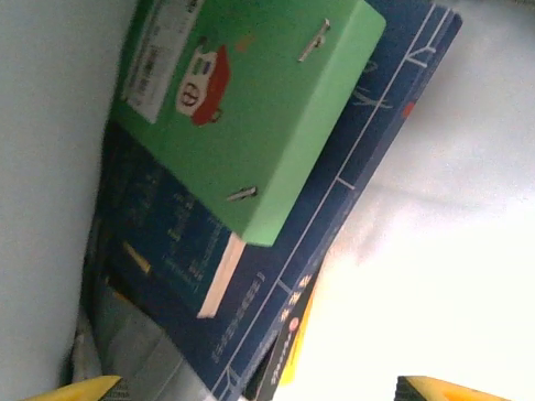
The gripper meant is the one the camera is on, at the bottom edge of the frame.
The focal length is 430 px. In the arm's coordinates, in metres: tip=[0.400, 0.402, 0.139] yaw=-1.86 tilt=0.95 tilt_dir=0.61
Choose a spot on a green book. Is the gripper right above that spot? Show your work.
Green book: at (243, 64)
Where the gripper would land: (483, 334)
Offset right in the picture ≈ -0.057 m
Offset up in the picture ≈ 0.109 m
Picture right, in the arm's axes = (cos(yaw), sin(yaw)) = (cos(-1.86), sin(-1.86)) = (-0.285, -0.958)
Picture up, in the arm's axes = (-sin(yaw), cos(yaw)) = (0.958, -0.285)
Move = offset right · picture right + offset up · picture up = -0.057 · (-0.285, -0.958) + 0.109 · (0.958, -0.285) = (0.121, 0.024) m
New position = tip + move = (0.400, 0.402) + (0.121, 0.024) = (0.521, 0.426) m
Length of the move = √(0.121² + 0.024²) = 0.123 m
Lined up (within 0.02 m)? 0.123 ≥ 0.02, so no
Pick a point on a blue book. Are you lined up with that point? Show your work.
Blue book: at (224, 347)
Where the gripper would land: (483, 334)
Offset right in the picture ≈ -0.092 m
Offset up in the picture ≈ -0.009 m
Picture right, in the arm's axes = (cos(yaw), sin(yaw)) = (cos(-1.86), sin(-1.86)) = (-0.285, -0.958)
Picture up, in the arm's axes = (-sin(yaw), cos(yaw)) = (0.958, -0.285)
Move = offset right · picture right + offset up · picture up = -0.092 · (-0.285, -0.958) + (-0.009) · (0.958, -0.285) = (0.018, 0.091) m
New position = tip + move = (0.400, 0.402) + (0.018, 0.091) = (0.418, 0.493) m
Length of the move = √(0.018² + 0.091²) = 0.093 m
Lined up (within 0.02 m)? 0.093 ≥ 0.02, so no
